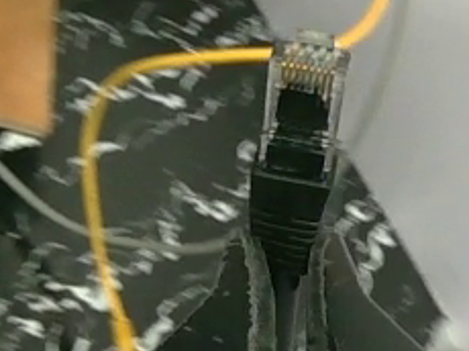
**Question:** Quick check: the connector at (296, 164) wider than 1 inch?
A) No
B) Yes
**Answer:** A

